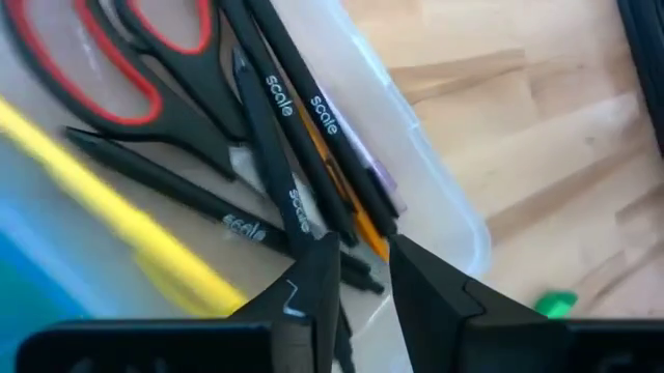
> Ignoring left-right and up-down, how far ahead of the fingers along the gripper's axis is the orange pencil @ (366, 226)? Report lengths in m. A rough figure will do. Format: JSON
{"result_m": 0.05}
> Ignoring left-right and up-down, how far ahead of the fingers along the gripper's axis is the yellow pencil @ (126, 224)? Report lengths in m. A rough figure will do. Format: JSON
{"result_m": 0.01}
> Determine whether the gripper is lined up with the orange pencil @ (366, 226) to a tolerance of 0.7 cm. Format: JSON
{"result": false}
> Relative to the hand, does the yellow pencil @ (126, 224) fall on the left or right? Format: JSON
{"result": "left"}
